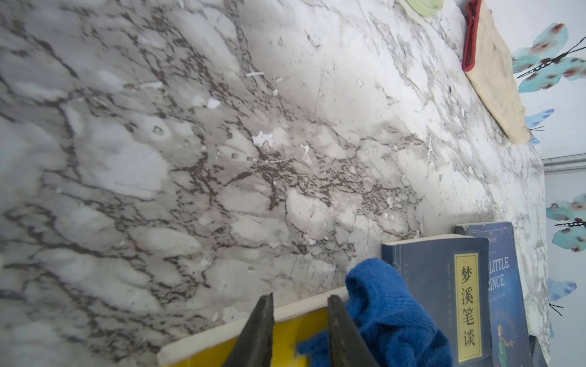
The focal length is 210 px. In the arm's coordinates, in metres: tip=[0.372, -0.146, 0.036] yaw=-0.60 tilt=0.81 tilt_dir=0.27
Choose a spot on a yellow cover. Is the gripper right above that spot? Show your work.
Yellow cover: at (295, 337)
Going straight down, the gripper lands at: (273, 289)
Gap right in the image ≈ 0.000 m
Gap up in the image ≈ -0.014 m
Image right, in the arm's axes = (cos(yaw), sin(yaw)) = (cos(-0.60), sin(-0.60)) = (0.825, -0.565)
Image up, in the arm's axes = (-sin(yaw), cos(yaw)) = (0.565, 0.825)
Move = gap right × image right + gap up × image up = 0.000 × (0.825, -0.565) + (-0.014) × (0.565, 0.825) = (-0.008, -0.012) m
Goal = tip + move = (0.372, -0.146) + (-0.008, -0.012) = (0.364, -0.158) m
Length of the move = √((-0.008)² + (-0.012)²) = 0.014 m
Lined up (within 0.02 m)? 0.014 < 0.02, so yes
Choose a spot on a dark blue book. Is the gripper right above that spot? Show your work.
Dark blue book: at (437, 279)
Going straight down, the gripper lands at: (273, 289)
Gap right in the image ≈ 0.150 m
Gap up in the image ≈ -0.015 m, ignoring height (the point only appears above the landing spot because of the viewpoint)
Image right, in the arm's axes = (cos(yaw), sin(yaw)) = (cos(-0.60), sin(-0.60)) = (0.825, -0.565)
Image up, in the arm's axes = (-sin(yaw), cos(yaw)) = (0.565, 0.825)
Move = gap right × image right + gap up × image up = 0.150 × (0.825, -0.565) + (-0.015) × (0.565, 0.825) = (0.115, -0.097) m
Goal = tip + move = (0.372, -0.146) + (0.115, -0.097) = (0.487, -0.243) m
Length of the move = √(0.115² + (-0.097)²) = 0.150 m
Lined up (within 0.02 m)? 0.150 ≥ 0.02, so no
